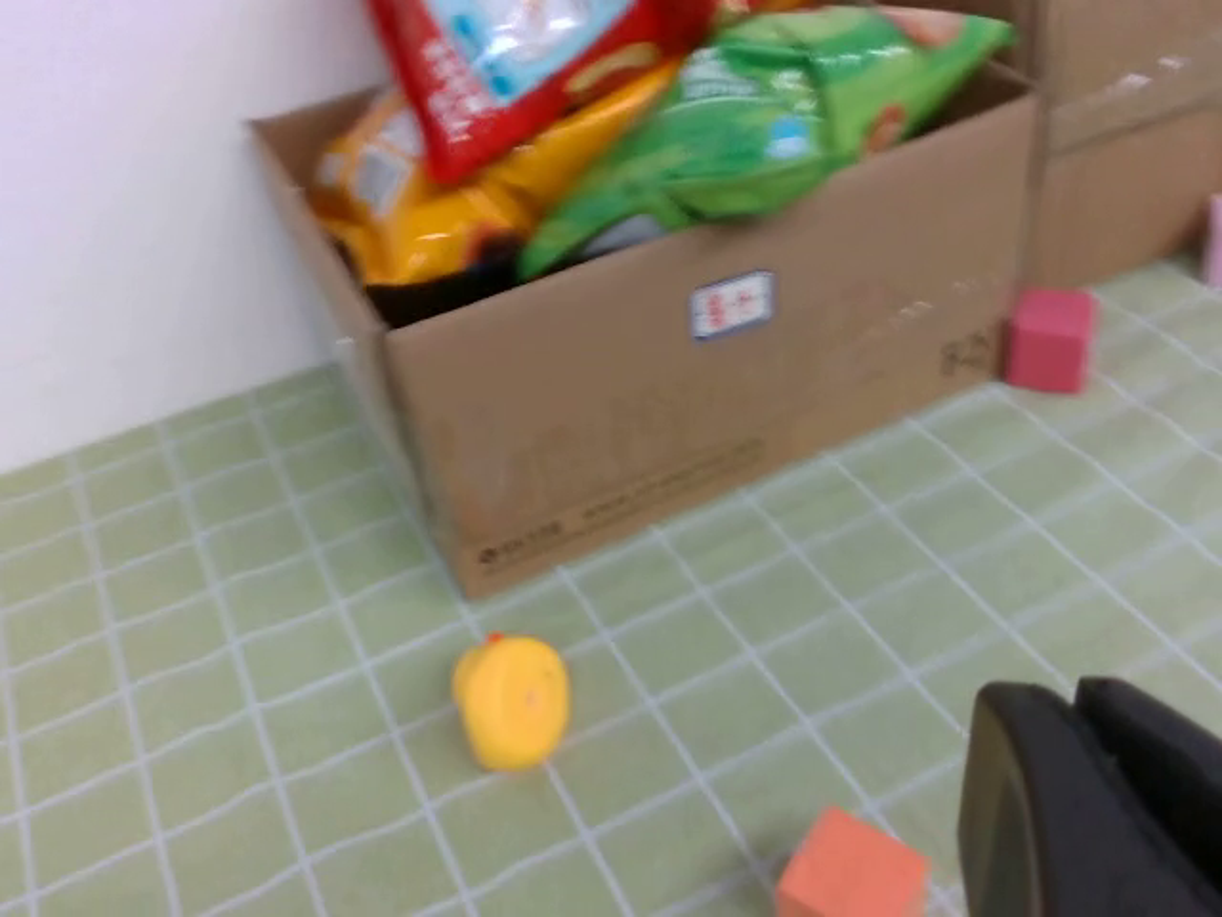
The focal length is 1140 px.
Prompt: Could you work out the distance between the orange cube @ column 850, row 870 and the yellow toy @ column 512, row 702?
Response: ~137 mm

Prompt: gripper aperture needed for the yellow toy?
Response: Probably around 44 mm.

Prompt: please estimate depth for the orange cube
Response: That's 373 mm.

